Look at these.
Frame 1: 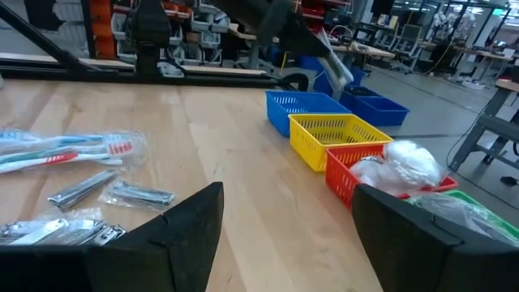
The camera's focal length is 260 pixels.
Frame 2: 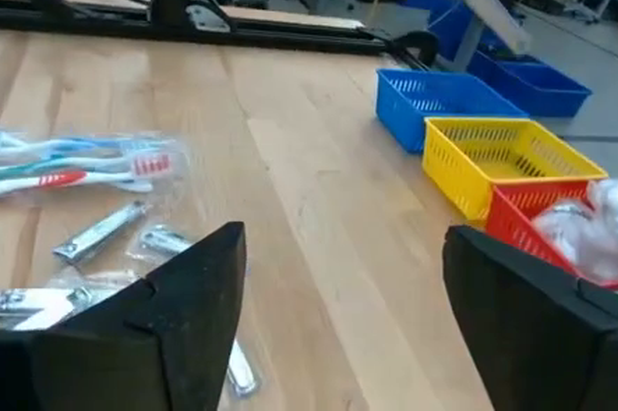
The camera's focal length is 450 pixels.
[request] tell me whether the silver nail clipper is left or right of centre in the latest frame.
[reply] left
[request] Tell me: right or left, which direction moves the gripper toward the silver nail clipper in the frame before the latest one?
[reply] left
